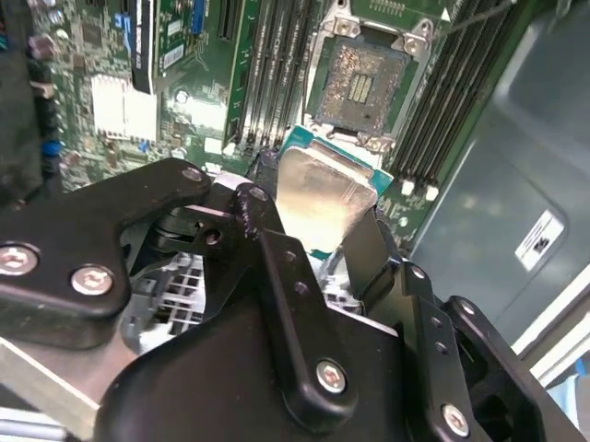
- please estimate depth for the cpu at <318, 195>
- Around 14.5 cm
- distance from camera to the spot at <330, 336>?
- Around 7.0 cm
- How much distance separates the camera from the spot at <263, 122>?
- Around 26.7 cm
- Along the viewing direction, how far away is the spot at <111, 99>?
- Around 25.4 cm
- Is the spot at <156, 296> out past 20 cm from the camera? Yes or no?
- Yes
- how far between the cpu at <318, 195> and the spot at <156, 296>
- Around 18.4 cm
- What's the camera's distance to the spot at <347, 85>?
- Around 25.0 cm
